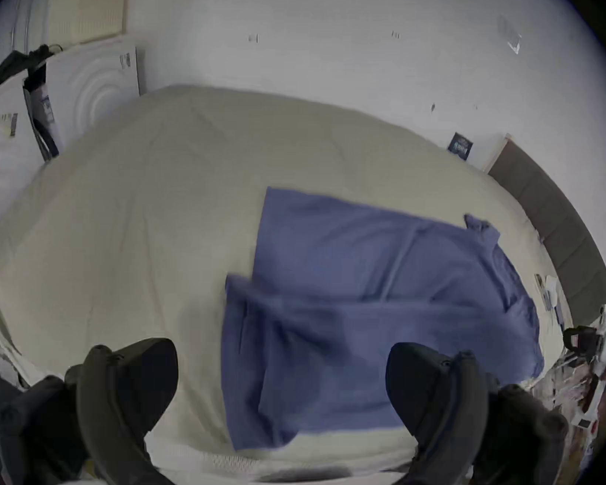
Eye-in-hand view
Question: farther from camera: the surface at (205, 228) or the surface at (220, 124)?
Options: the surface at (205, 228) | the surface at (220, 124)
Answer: the surface at (220, 124)

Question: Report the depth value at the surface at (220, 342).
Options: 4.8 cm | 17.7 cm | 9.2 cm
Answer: 17.7 cm

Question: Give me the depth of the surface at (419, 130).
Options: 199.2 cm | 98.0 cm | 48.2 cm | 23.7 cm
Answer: 98.0 cm

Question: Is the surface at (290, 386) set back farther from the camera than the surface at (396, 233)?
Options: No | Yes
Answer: No

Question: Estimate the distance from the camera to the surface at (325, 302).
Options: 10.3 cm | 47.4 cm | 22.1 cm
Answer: 22.1 cm

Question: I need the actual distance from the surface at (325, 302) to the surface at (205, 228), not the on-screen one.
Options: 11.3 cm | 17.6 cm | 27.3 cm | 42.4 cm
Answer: 17.6 cm

